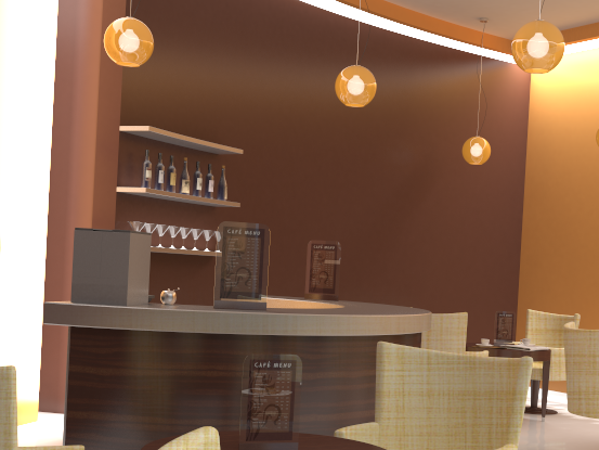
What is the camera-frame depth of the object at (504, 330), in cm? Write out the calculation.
Opposite edges: (506, 311), (504, 344)
Actual size across the view ≈ 31.1 cm
Size in the image = √((506 − 504)² + (344 − 311)²) = 33 px
Focal length ≈ 960 px
Depth = focal length × actual size ÷ size in the image = 960 × 31.1 ÷ 33 = 904.7 cm
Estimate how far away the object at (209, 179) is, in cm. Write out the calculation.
Opposite edges: (209, 164), (208, 198)
Actual size across the view ≈ 27.9 cm
Size in the image = √((209 − 208)² + (198 − 164)²) = 34 px
Depth = focal length × actual size ÷ size in the image = 960 × 27.9 ÷ 34 = 787.8 cm
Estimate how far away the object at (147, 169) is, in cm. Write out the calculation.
Opposite edges: (148, 150), (146, 188)
Actual size across the view ≈ 28.3 cm
Size in the image = √((148 − 146)² + (188 − 150)²) = 38 px
Depth = focal length × actual size ÷ size in the image = 960 × 28.3 ÷ 38 = 714.9 cm
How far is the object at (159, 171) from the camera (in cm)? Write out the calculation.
Opposite edges: (160, 152), (160, 190)
Actual size across the view ≈ 28.8 cm
Size in the image = 190 − 152 = 38 px
Depth = focal length × actual size ÷ size in the image = 960 × 28.8 ÷ 38 = 727.6 cm
